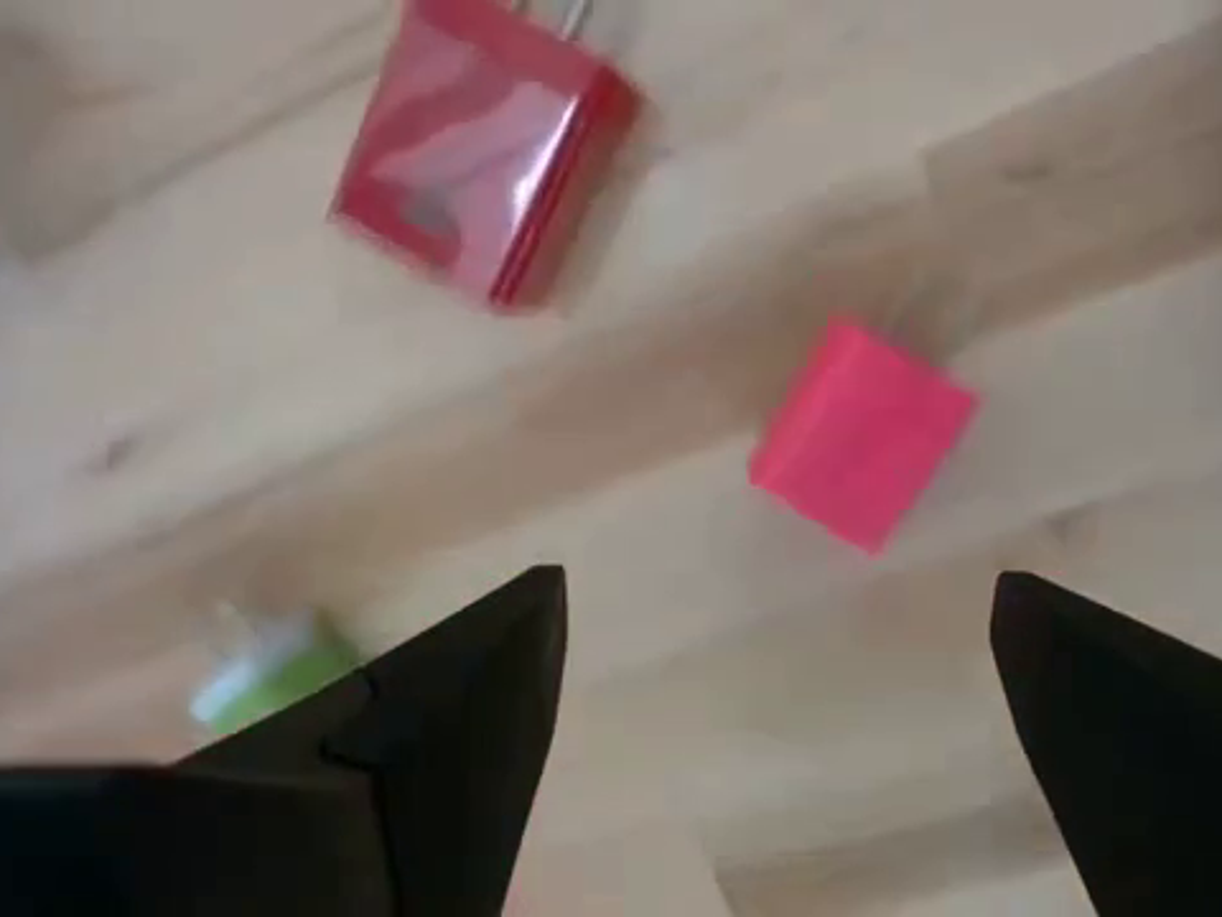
the red block at (859, 436) grasp width: 3.4cm
